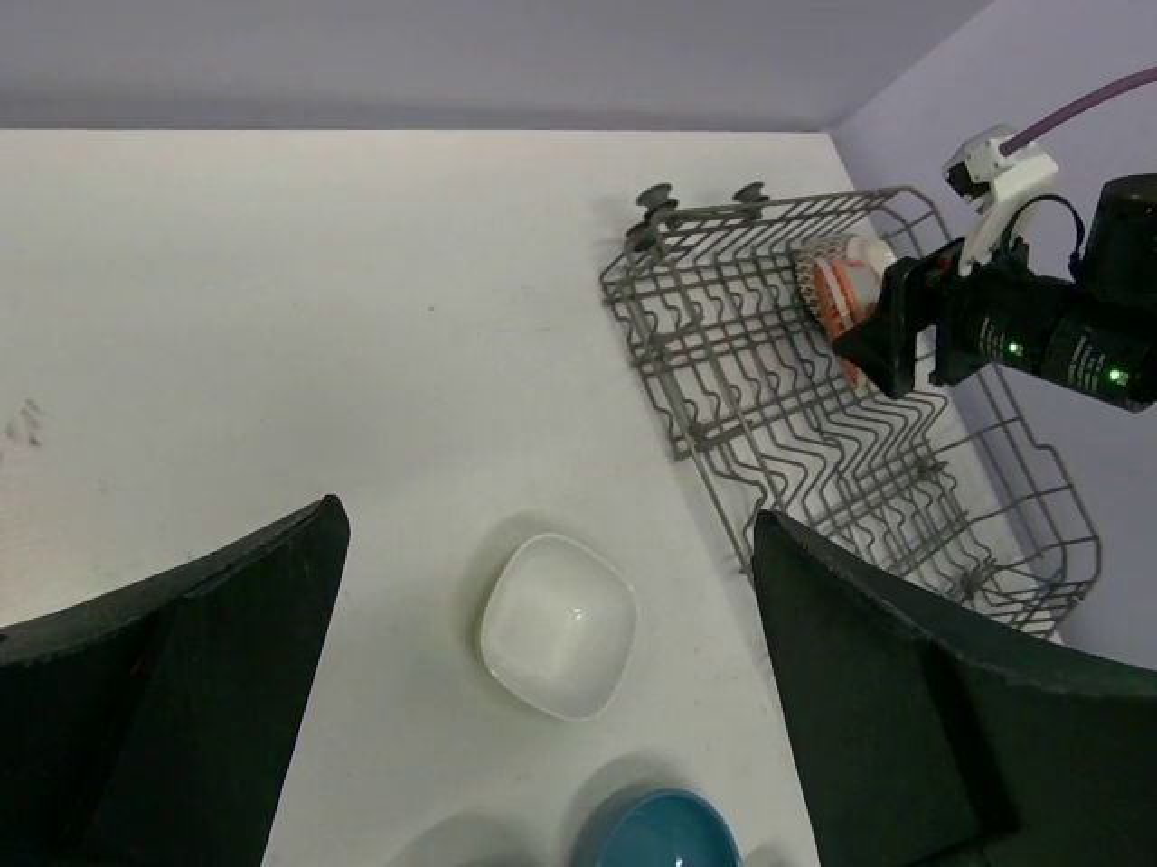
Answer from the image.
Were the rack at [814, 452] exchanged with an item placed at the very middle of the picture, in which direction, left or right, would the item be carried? Right
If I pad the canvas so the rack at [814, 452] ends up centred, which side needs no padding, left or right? Left
